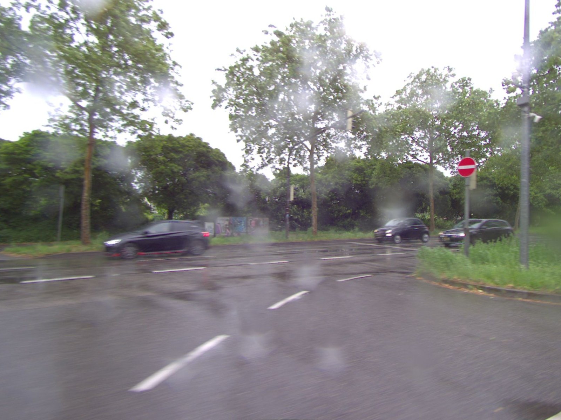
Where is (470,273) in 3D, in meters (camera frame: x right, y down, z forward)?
(4.38, 1.41, 7.81)

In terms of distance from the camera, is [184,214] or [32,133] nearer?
[32,133]

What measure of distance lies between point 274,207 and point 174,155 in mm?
10866

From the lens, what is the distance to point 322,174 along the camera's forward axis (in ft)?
98.2

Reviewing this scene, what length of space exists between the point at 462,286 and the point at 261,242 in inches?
491

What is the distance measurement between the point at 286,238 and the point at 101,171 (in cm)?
1122

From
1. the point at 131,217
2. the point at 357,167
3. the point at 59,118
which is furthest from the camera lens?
the point at 357,167

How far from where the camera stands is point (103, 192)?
20.5 metres

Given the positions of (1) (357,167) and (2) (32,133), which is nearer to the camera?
(2) (32,133)

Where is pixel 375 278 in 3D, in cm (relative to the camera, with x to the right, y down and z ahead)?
(228, 157, 819)

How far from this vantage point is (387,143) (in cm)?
2646

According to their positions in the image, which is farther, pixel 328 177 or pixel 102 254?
pixel 328 177

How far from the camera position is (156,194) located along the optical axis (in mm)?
22284

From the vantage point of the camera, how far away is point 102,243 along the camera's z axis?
1599cm

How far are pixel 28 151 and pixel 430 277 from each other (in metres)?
21.8

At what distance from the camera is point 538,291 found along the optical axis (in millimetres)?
6467

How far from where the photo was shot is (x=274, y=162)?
840 inches

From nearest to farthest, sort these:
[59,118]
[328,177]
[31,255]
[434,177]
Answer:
[31,255], [59,118], [328,177], [434,177]

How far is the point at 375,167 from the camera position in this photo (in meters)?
28.1

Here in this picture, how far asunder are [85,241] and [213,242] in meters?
6.13

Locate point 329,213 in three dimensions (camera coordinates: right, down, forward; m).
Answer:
(4.49, 0.30, 31.11)

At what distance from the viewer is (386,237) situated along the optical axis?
2079 cm

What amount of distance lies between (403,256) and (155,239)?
378 inches
